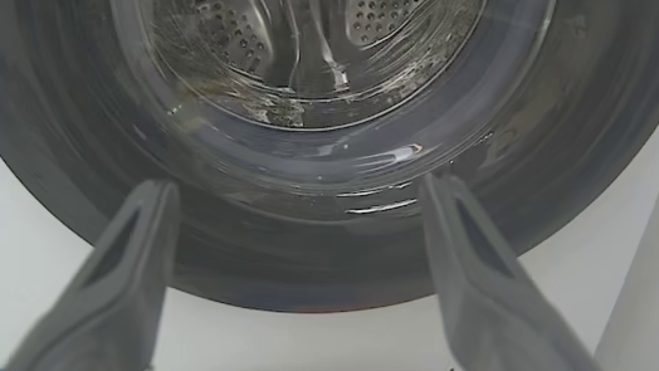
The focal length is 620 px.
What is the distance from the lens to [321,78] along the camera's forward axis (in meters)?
0.493

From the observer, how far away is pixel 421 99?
1.658ft

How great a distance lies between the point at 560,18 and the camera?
0.424m

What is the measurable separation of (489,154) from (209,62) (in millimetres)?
225

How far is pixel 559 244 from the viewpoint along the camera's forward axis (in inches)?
22.15

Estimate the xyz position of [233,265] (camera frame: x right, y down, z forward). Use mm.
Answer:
(-75, 62, 483)

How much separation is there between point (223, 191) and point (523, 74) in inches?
9.51

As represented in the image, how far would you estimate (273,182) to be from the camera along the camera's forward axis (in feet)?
1.607

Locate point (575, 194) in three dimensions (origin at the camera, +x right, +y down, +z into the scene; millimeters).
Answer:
(187, 7, 473)

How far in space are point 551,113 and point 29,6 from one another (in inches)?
14.15

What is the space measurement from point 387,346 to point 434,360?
55 mm

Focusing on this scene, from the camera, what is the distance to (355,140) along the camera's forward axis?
517 mm

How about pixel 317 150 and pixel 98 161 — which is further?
pixel 317 150

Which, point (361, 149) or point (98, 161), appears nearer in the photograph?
point (98, 161)

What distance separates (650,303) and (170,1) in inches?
31.03

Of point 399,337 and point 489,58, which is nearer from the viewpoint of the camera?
point 489,58

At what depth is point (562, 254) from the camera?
571mm

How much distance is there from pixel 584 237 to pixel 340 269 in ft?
0.768

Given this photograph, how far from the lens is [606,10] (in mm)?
410

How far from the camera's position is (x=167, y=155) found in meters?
0.451

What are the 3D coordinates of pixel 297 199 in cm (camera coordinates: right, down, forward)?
(-2.6, 1.1, 48.4)
